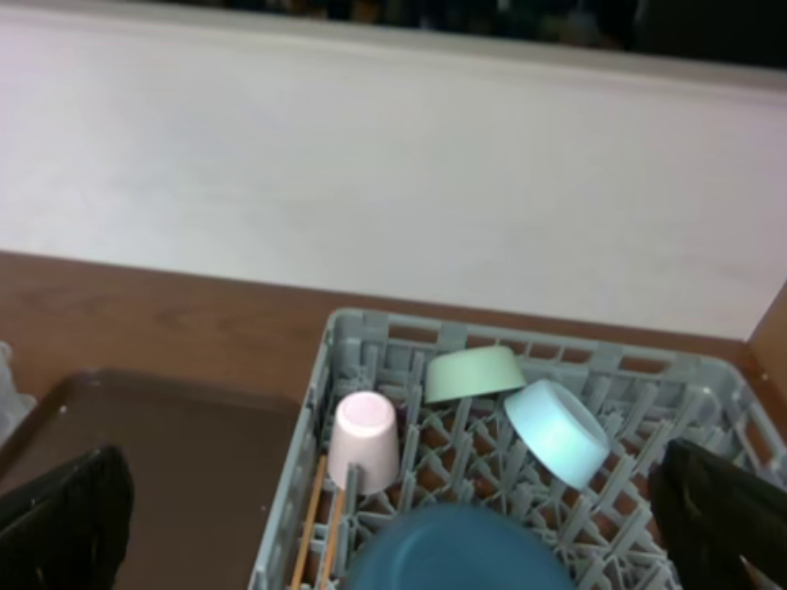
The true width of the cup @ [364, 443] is 6.5 cm.
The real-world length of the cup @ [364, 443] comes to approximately 10.1 cm.
